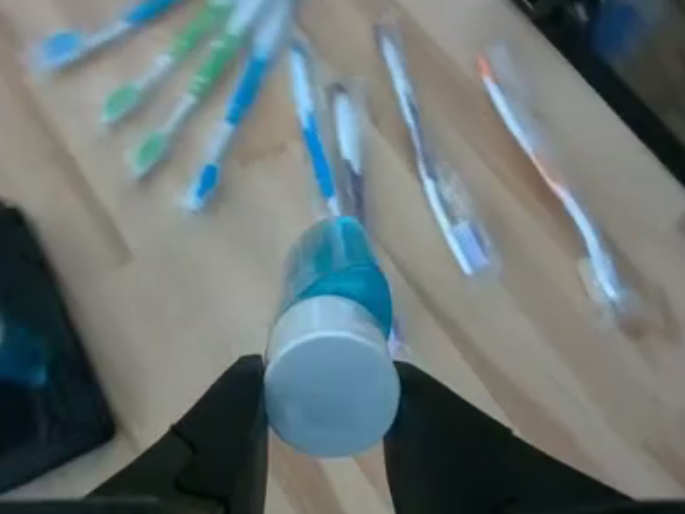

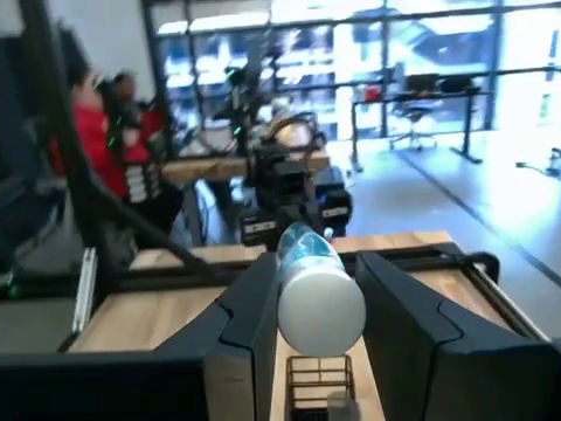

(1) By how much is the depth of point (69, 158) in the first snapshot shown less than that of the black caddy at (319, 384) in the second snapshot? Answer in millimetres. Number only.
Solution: 170
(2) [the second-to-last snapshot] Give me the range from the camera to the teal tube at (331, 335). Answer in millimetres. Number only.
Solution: 88
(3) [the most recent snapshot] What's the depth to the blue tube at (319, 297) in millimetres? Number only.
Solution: 93
